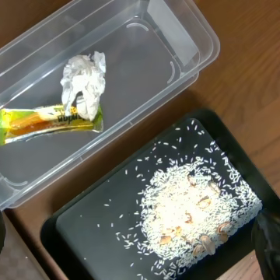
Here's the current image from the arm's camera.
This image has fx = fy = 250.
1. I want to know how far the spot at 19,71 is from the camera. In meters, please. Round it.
0.29 m
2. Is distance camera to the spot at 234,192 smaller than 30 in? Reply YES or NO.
YES
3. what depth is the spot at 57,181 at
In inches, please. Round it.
14 in
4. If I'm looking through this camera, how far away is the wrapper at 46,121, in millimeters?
318 mm
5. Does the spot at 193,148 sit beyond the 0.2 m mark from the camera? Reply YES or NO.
YES
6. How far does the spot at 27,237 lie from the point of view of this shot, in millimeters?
337 mm
